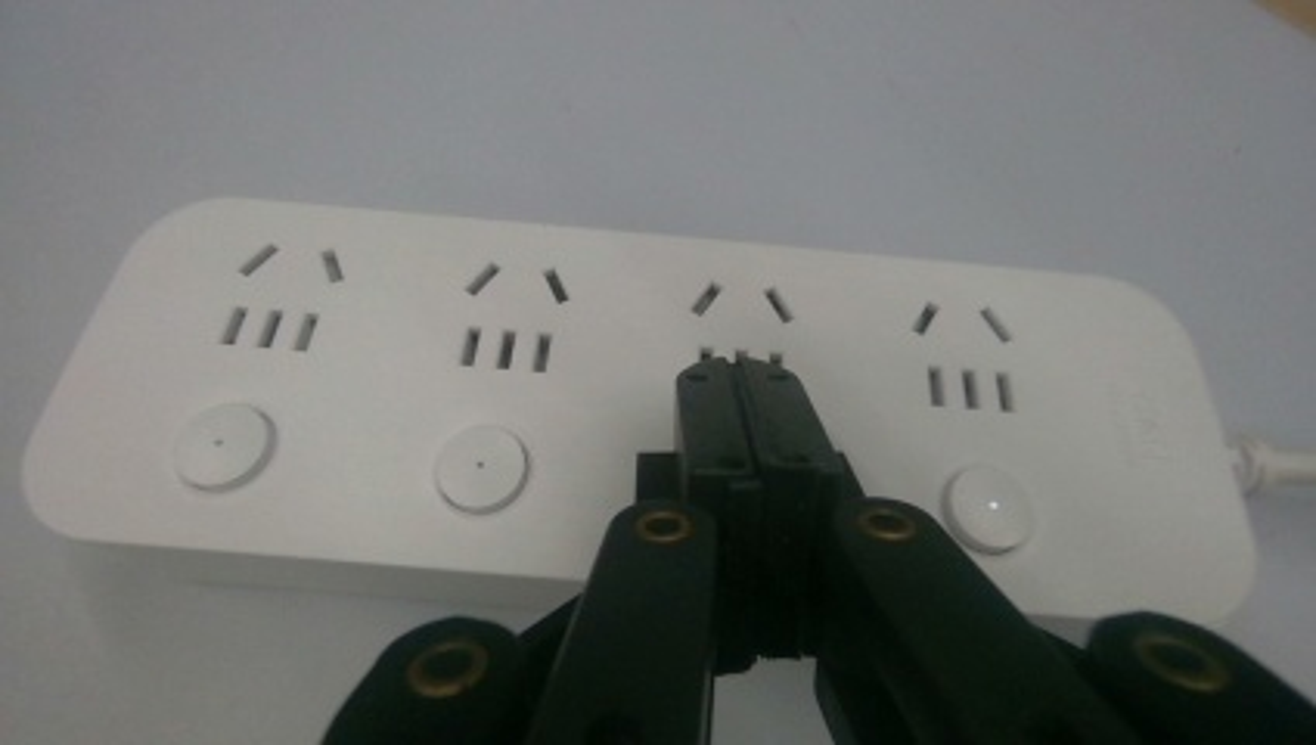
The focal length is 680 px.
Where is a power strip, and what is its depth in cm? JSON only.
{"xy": [367, 389], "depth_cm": 11.5}
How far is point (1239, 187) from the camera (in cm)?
19.0
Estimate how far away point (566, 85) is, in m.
0.194
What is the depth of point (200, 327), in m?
0.119
